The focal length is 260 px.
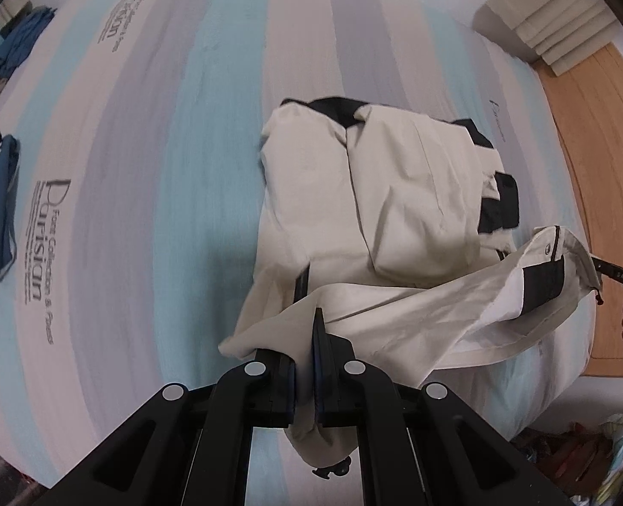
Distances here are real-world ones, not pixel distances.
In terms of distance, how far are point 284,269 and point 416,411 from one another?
25.8cm

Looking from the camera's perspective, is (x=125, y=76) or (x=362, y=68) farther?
(x=362, y=68)

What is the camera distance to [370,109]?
12.11 inches

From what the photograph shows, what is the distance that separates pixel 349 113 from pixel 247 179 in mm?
180

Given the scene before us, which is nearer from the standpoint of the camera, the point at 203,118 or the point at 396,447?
the point at 396,447

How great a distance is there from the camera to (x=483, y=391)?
373 millimetres

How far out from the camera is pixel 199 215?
323 millimetres

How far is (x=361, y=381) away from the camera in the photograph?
0.07 metres

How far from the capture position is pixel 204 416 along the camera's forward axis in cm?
6.2

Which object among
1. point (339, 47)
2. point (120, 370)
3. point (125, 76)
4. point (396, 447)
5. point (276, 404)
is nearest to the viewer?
point (396, 447)

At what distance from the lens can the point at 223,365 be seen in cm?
28.8

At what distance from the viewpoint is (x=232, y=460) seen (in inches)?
1.68

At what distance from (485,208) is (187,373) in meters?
0.52

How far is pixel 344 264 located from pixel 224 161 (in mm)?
221

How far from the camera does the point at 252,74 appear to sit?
0.38 m

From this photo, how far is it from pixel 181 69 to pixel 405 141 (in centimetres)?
40.4

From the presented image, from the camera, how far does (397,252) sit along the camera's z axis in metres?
0.31

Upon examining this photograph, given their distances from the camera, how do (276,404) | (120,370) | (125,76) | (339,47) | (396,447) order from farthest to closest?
(339,47) > (125,76) > (120,370) > (276,404) > (396,447)

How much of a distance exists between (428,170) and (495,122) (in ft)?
1.57

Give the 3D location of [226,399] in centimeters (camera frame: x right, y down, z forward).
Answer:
(-2.3, 4.1, 6.3)

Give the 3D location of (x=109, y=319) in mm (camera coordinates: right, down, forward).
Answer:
(-262, 86, 260)

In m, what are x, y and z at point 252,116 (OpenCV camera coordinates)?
(-0.091, -0.217, 0.370)

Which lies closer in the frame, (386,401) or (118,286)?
(386,401)
